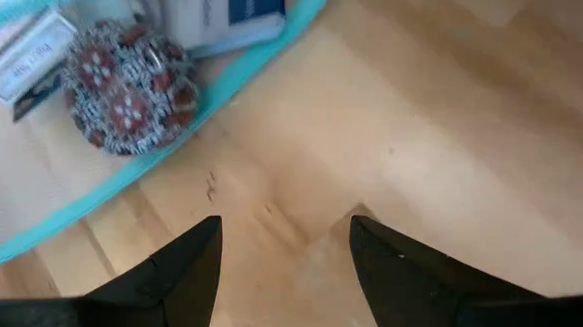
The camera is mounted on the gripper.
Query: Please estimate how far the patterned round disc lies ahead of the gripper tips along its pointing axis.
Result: 0.057 meters
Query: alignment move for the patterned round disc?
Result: left by 0.069 meters and up by 0.041 meters
